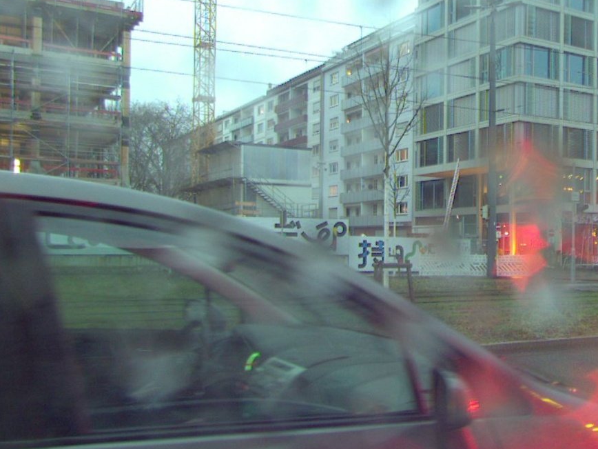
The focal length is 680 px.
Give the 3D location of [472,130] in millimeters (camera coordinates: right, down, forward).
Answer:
(15249, -7944, 58838)

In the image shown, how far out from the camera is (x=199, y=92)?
66.5 m

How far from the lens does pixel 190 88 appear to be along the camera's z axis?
67.4 m

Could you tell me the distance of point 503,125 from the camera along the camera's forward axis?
55594mm

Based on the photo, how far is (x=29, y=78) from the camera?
4251 cm

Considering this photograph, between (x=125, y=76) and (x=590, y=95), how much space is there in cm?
3918

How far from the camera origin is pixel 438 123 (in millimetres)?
63585

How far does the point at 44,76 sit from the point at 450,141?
1357 inches

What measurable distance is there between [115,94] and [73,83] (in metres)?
7.34

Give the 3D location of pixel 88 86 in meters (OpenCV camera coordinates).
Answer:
(-12.83, -8.09, 42.45)

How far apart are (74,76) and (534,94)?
36002 millimetres

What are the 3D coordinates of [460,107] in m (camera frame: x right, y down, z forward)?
(14.66, -10.09, 60.70)

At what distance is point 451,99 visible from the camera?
61.7 metres

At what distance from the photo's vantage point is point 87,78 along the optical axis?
47577 mm

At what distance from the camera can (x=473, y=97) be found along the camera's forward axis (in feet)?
193

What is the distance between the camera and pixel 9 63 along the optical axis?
40.4 metres
